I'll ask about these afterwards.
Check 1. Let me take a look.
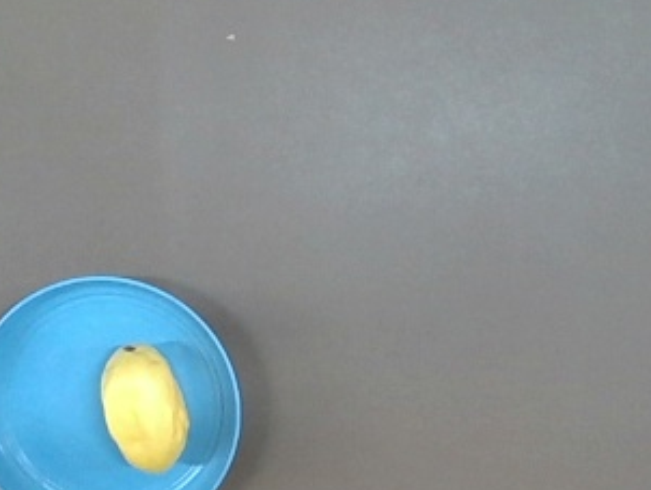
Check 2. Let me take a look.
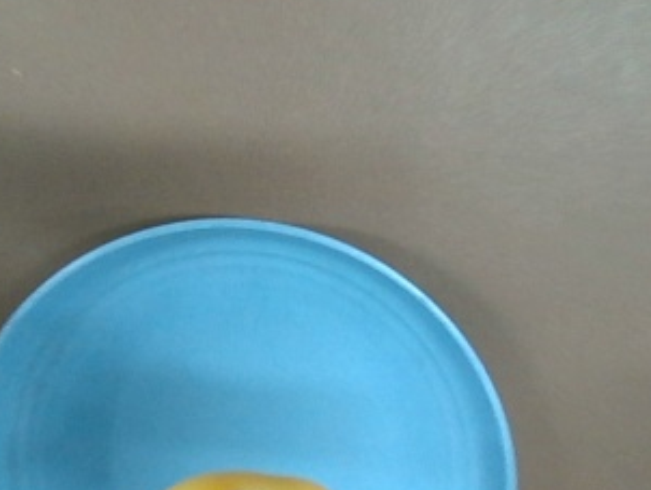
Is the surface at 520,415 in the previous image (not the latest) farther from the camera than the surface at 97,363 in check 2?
yes
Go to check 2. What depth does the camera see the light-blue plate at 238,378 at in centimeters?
29.4 centimeters
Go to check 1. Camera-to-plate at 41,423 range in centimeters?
60.6 centimeters
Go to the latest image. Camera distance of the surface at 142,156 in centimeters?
28.9 centimeters
